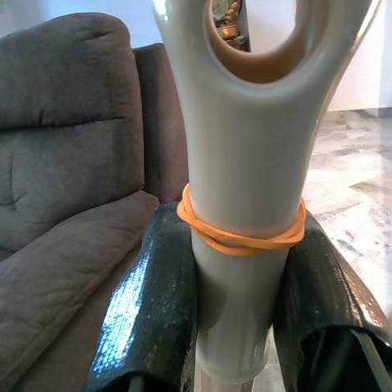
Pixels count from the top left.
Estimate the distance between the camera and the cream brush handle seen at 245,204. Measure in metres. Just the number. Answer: 0.058
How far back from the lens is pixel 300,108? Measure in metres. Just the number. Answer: 0.065
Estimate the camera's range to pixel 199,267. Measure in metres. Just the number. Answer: 0.067
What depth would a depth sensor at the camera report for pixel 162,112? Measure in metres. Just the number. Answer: 0.870
